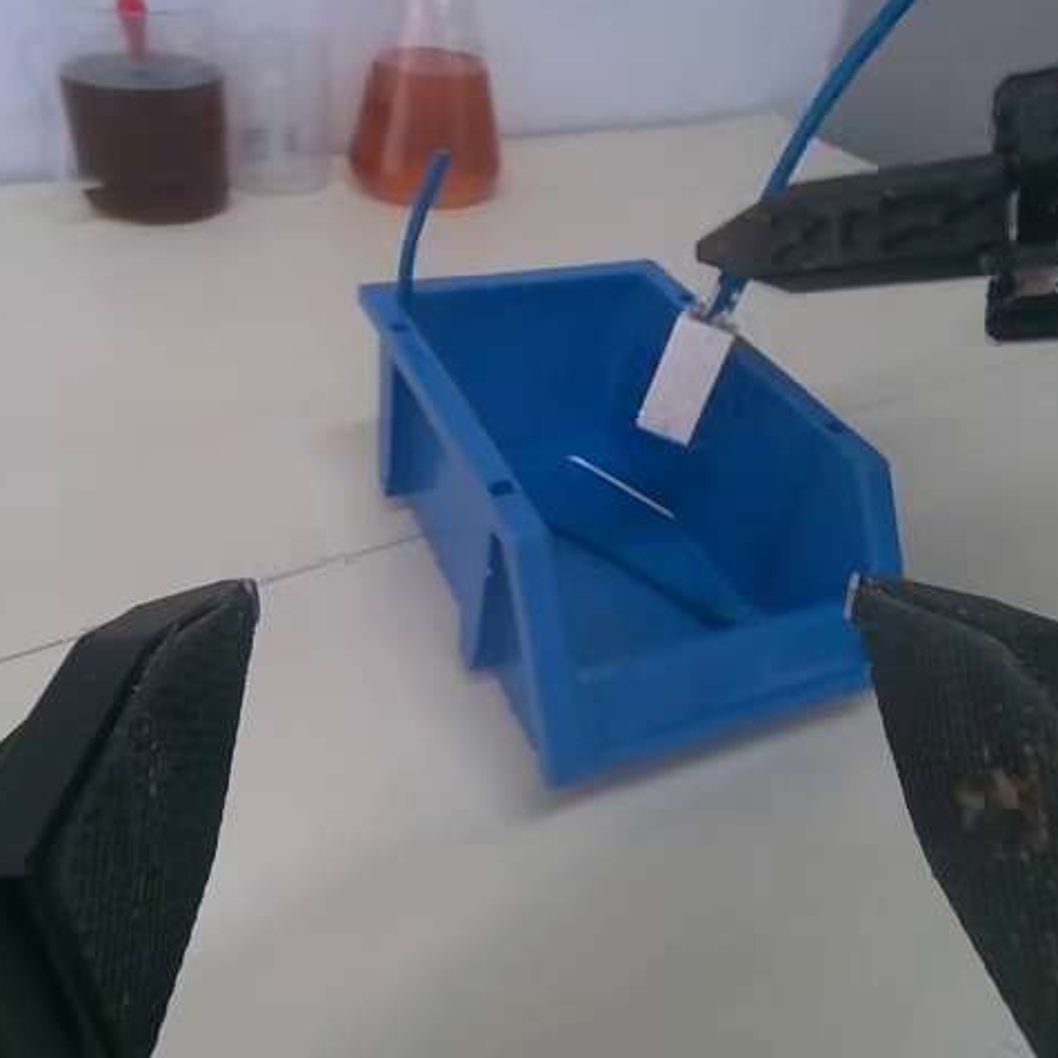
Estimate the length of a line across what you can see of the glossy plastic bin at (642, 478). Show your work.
True span ≈ 13.6 cm
Edge pixels: (432, 547), (834, 417)
Span in the image = √((834 - 432)² + (547 - 417)²) = 422 px
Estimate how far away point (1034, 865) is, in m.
0.07
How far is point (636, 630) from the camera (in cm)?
29.9
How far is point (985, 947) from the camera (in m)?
0.08
